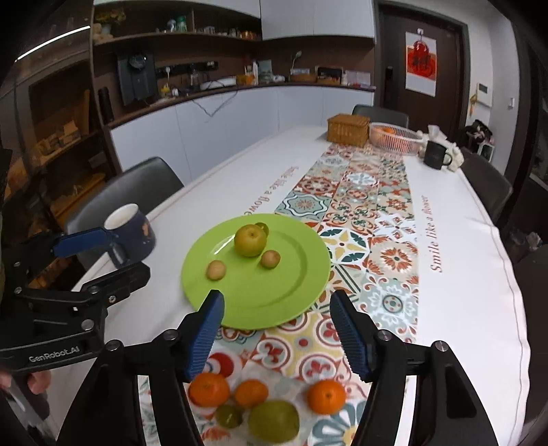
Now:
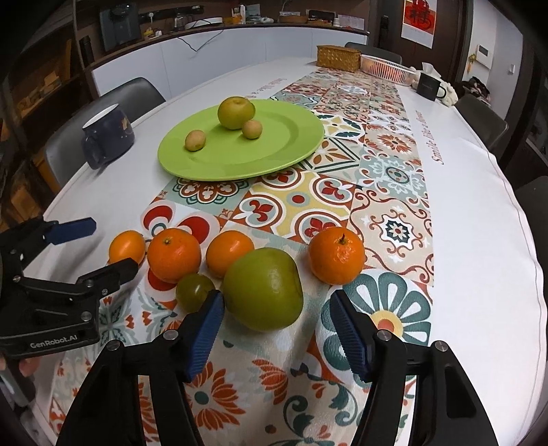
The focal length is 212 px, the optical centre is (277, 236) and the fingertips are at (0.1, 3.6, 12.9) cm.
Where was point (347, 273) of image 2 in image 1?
[333, 409]
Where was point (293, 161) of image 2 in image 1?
[301, 311]
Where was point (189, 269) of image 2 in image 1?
[223, 401]
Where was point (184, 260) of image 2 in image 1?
[219, 396]
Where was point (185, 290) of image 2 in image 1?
[221, 415]
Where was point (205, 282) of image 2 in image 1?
[235, 411]
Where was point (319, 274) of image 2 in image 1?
[312, 410]
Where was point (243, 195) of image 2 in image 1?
[260, 337]
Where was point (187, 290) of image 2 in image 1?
[223, 415]
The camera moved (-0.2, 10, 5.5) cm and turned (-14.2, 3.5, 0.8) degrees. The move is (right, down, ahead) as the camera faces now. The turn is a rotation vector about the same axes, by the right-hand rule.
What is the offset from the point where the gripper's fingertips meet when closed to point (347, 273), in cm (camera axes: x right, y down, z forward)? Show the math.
In image 1: (333, 409)
Lens distortion: too large to triangulate
Estimated depth: about 12.7 cm
Right of the camera: about 4.5 cm
Down from the camera: about 2.4 cm
Offset = (right, down, depth) - fingertips = (4.5, 2.4, 12.7) - (0.1, 3.6, 12.9) = (4.4, -1.2, -0.2) cm
Would closing now pinch that exact spot? maybe
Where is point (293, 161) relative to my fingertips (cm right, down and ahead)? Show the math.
In image 1: (301, 311)
Lens distortion: too large to triangulate
Estimated depth: about 19.6 cm
Right of the camera: about 1.6 cm
Down from the camera: about -7.3 cm
Offset = (right, down, depth) - fingertips = (1.6, -7.3, 19.6) - (0.1, 3.6, 12.9) = (1.5, -10.9, 6.7) cm
Would closing now pinch that exact spot? no
